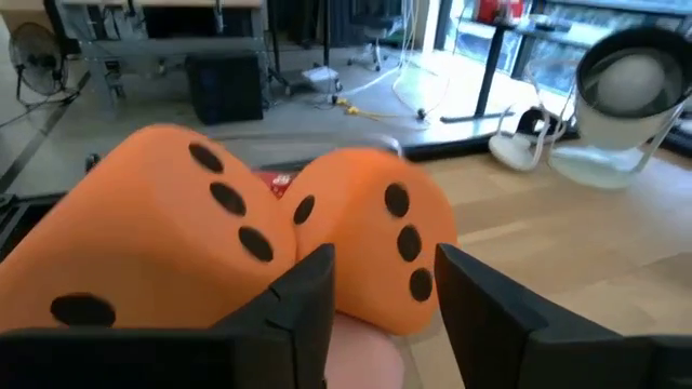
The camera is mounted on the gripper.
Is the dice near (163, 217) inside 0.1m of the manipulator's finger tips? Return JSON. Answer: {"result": true}
